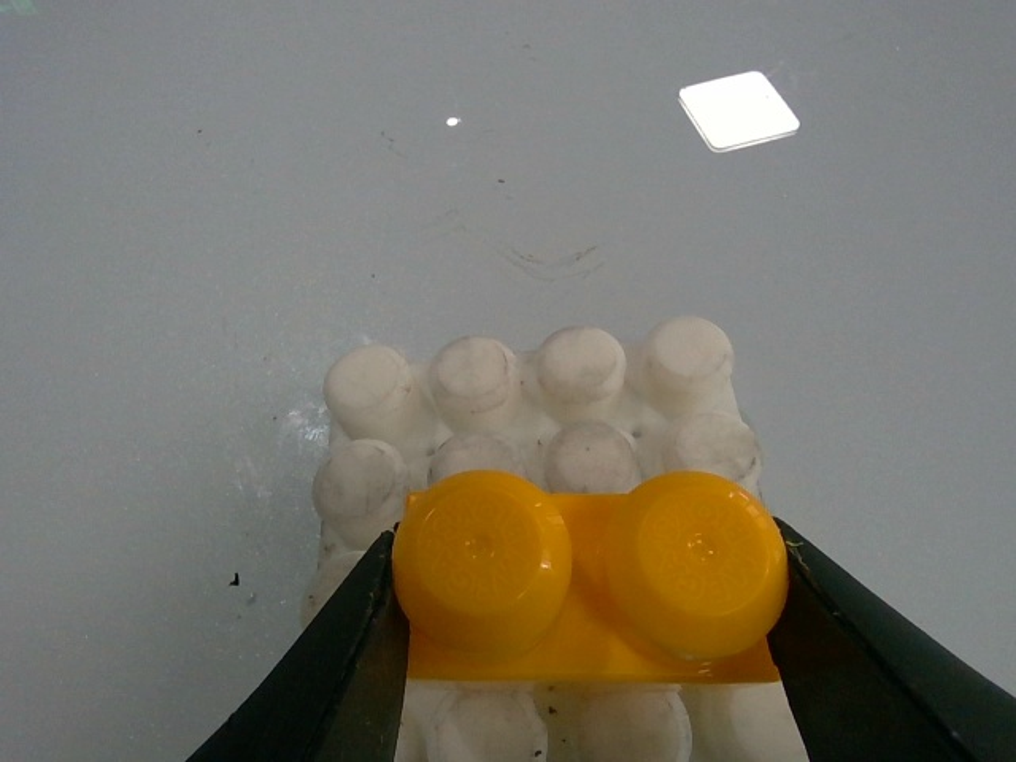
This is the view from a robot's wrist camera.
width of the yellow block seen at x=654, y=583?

3 centimeters

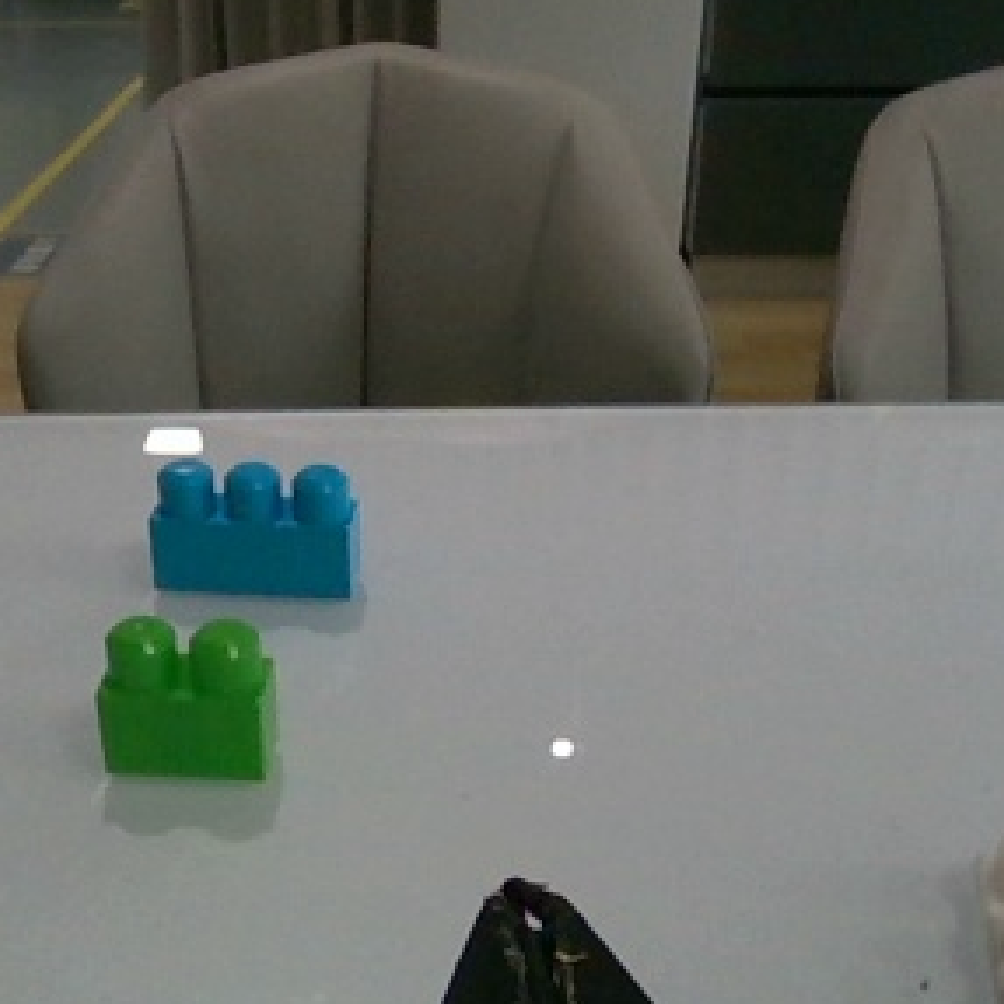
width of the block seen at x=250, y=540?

6 centimeters

